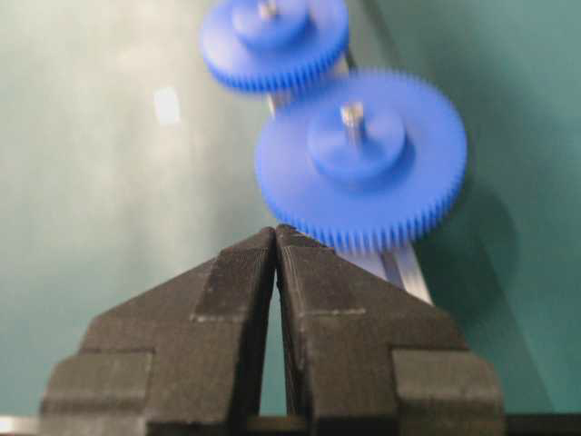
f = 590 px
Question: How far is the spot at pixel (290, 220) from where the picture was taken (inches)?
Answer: 12.5 in

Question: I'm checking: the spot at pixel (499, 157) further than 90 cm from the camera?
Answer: no

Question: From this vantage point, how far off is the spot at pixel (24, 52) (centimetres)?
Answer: 52.8 cm

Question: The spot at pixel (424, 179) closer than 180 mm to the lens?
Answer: no

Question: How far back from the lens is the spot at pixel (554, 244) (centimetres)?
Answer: 33.0 cm

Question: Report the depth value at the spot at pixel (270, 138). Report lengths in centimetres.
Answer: 35.0 cm

